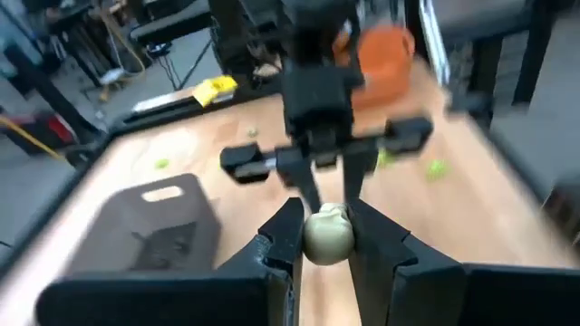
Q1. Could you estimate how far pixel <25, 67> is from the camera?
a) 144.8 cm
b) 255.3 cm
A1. b)

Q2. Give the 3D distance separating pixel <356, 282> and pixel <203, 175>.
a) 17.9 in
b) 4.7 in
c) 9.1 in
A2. a)

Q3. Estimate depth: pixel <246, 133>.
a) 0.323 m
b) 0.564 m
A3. b)

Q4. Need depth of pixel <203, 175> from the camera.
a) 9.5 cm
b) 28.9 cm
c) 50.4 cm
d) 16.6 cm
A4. c)

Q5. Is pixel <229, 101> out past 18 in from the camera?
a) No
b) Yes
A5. b)

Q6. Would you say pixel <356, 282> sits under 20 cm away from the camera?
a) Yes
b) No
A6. a)

